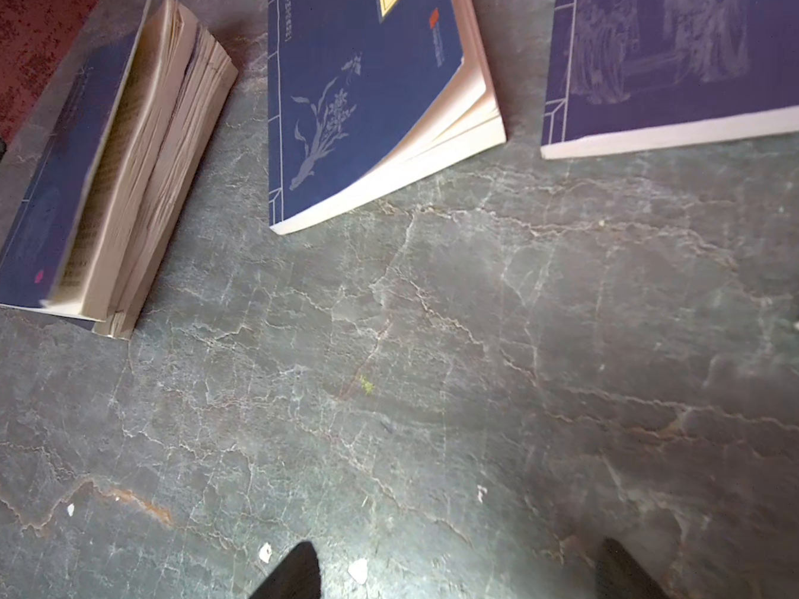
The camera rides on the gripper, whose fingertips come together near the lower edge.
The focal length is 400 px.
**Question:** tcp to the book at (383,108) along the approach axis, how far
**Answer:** 0.15 metres.

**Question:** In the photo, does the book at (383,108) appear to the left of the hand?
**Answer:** Yes.

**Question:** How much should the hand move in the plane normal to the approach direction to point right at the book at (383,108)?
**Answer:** Left by 0.03 metres; up by 0.10 metres.

